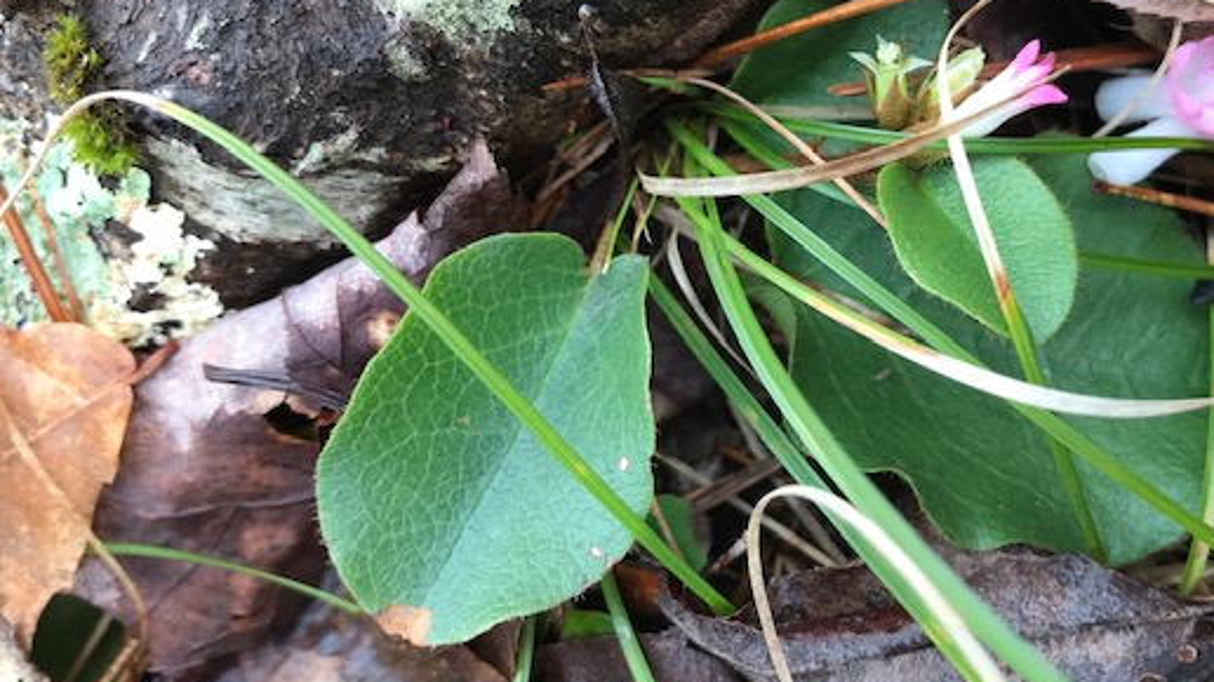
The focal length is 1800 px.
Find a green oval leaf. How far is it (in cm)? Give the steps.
Pixel: (474, 457)
Edges: (403, 603), (615, 259)
Size in pixels = √((615 − 403)² + (603 − 259)²) = 404 px
Physical size ≈ 4.5 cm
Distance = focal length × physical size / size in pixels = 1800 × 4.5 / 404 = 20.0 cm
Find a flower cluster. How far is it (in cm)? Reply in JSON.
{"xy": [1031, 83], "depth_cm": 19.6}
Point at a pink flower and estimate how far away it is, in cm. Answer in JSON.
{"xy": [1172, 107], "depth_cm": 20.9}
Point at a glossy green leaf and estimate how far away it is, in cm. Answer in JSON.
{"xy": [982, 429], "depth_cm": 21.2}
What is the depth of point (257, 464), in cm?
22.2
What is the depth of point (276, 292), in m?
0.227
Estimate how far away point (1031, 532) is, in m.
0.208
